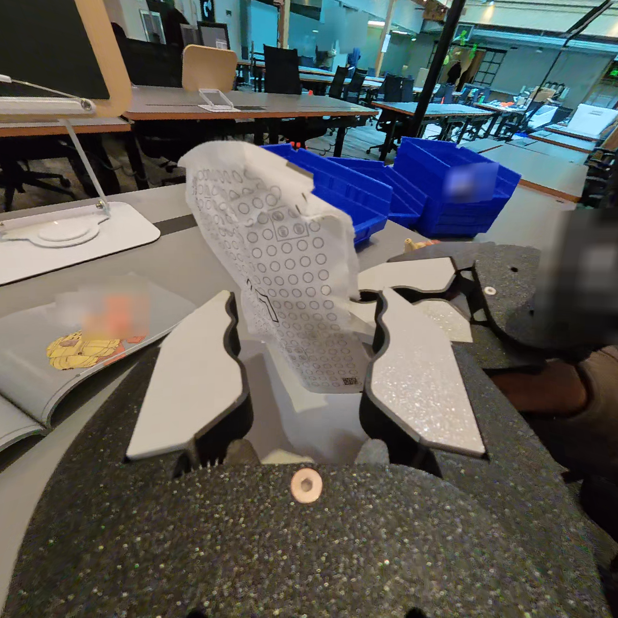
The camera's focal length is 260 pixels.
Ranking the spot at pixel [272, 221] and the spot at pixel [465, 115] by depth, the farther comes out as the spot at pixel [465, 115].
Ranking the spot at pixel [293, 143] and the spot at pixel [602, 565] by depth, the farther comes out as the spot at pixel [293, 143].
Ranking the spot at pixel [366, 144] and the bag at pixel [284, 267] by depth, the farther comes out as the spot at pixel [366, 144].
Ranking the spot at pixel [526, 278] and the spot at pixel [341, 135] by depth, the farther comes out as the spot at pixel [341, 135].
The direct distance between the spot at pixel [366, 144] and the bag at pixel [284, 267] works out to 18.2 ft.
The spot at pixel [465, 115] and the spot at pixel [272, 221] are 18.6 ft apart.
